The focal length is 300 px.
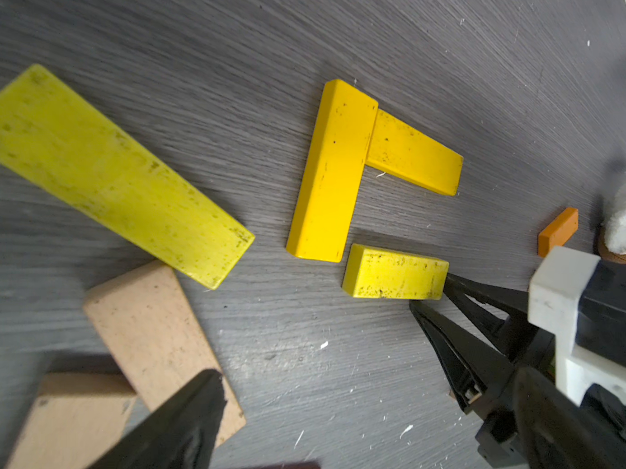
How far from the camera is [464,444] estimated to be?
323 mm

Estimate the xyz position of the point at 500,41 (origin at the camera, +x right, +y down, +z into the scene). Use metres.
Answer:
(0.162, -0.157, 0.233)

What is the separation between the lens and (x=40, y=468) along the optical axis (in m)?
0.13

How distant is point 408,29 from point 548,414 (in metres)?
0.20

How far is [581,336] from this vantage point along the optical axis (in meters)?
0.11

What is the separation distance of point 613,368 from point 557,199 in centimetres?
32.1

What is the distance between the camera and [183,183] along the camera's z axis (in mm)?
131

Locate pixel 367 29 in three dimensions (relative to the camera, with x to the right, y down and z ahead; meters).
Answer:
(0.033, -0.114, 0.170)

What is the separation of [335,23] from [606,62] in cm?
46.6

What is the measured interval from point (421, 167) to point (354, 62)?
0.07m

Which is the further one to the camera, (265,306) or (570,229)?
(570,229)

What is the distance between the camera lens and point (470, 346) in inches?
7.01

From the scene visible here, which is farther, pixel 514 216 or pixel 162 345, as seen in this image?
pixel 514 216

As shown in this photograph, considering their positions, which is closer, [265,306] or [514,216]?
[265,306]

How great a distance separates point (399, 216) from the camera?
0.691 ft

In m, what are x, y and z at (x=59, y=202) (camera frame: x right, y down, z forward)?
(-0.091, -0.011, 0.127)

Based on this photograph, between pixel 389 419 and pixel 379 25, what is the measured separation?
0.27 meters

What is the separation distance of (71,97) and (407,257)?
17.8 cm

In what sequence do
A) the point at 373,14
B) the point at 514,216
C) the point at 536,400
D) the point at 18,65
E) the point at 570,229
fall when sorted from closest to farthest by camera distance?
the point at 536,400 < the point at 18,65 < the point at 373,14 < the point at 514,216 < the point at 570,229

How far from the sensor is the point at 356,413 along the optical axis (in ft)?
0.74

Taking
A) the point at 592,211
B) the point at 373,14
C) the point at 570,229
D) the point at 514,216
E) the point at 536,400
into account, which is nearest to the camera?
the point at 536,400

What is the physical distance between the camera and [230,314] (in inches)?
6.49

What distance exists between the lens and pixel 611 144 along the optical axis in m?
0.42
